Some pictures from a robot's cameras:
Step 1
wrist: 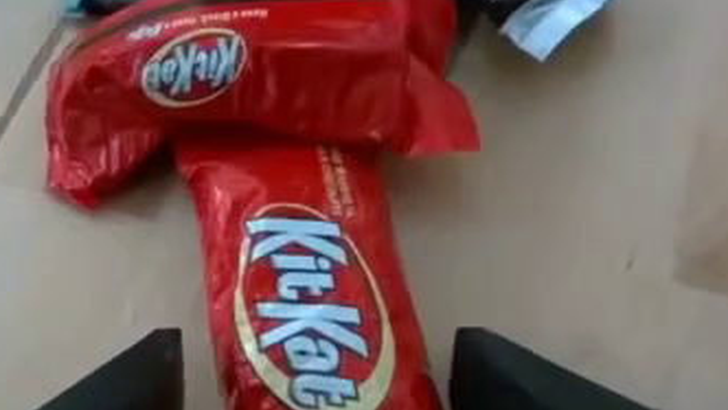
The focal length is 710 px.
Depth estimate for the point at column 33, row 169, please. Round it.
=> About 14 centimeters.
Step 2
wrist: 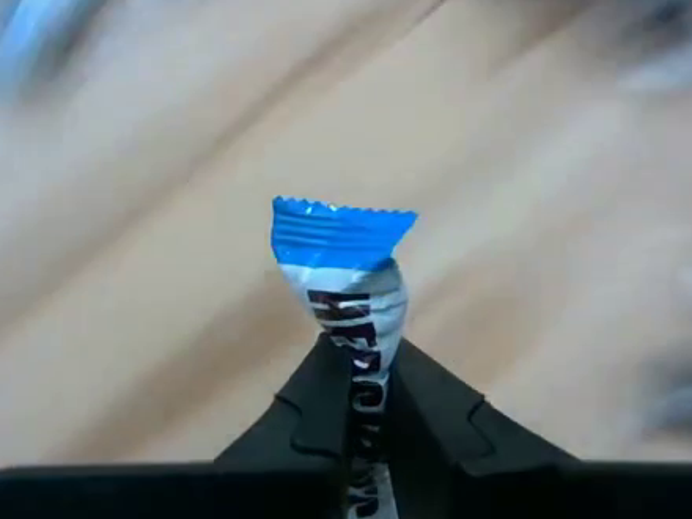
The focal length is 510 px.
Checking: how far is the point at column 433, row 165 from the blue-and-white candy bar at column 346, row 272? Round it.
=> About 13 centimeters.
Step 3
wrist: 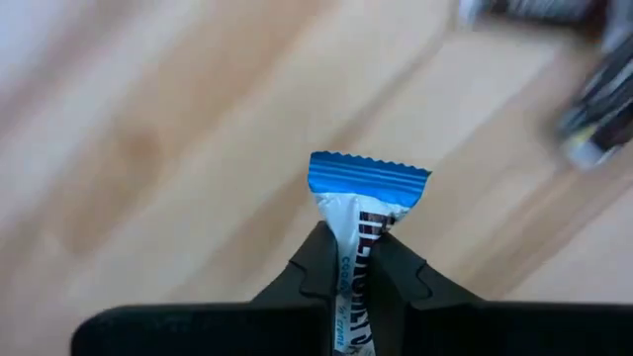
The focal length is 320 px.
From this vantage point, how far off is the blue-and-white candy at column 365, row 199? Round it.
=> About 8 centimeters.
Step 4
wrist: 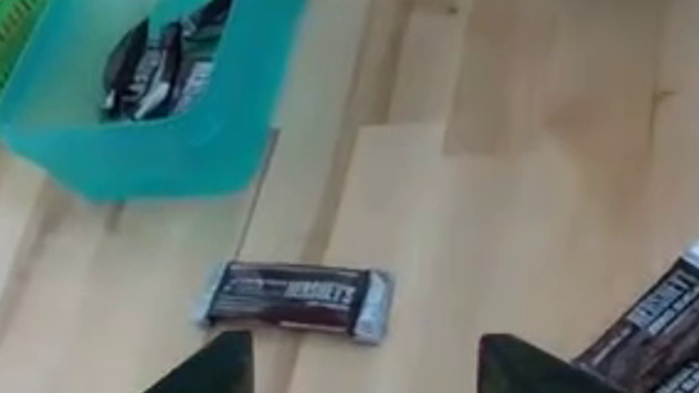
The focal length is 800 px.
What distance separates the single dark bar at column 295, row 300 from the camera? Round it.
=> About 34 centimeters.
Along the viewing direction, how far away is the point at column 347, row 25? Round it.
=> About 44 centimeters.
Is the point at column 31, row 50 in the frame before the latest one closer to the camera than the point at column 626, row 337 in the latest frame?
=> Yep.
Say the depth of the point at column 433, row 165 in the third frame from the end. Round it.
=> About 21 centimeters.
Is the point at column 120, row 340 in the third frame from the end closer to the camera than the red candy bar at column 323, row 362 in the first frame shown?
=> Nope.
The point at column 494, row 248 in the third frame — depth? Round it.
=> About 16 centimeters.
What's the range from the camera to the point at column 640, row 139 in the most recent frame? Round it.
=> About 34 centimeters.
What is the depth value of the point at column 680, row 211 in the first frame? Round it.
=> About 12 centimeters.
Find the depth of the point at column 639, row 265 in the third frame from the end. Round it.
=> About 20 centimeters.
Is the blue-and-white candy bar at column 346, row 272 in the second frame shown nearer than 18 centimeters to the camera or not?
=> Yep.
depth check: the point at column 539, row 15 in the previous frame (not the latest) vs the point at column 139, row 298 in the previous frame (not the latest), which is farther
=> The point at column 139, row 298 in the previous frame (not the latest).
